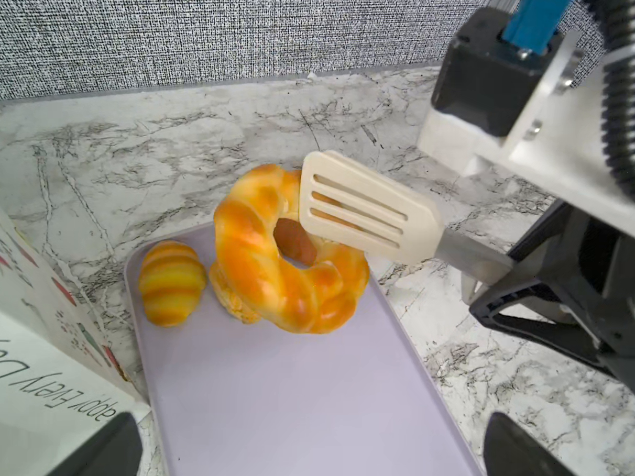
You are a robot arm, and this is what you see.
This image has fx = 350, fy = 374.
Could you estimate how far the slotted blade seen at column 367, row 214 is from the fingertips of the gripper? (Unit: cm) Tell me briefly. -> About 13.6 centimeters straight-line.
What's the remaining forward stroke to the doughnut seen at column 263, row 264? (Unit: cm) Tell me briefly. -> Approximately 10.3 centimeters.
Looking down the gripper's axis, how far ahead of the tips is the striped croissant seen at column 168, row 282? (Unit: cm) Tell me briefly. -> Around 23.6 centimeters forward.
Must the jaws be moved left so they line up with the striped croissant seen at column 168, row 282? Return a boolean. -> true
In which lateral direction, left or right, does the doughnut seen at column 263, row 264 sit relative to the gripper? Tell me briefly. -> I'd say left.
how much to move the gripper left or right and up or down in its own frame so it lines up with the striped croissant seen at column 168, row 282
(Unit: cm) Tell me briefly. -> Go 13.7 centimeters left and 11.4 centimeters down.
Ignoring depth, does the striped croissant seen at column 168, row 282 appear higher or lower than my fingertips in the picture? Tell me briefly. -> In the picture, the striped croissant seen at column 168, row 282 appears higher than the fingertips.
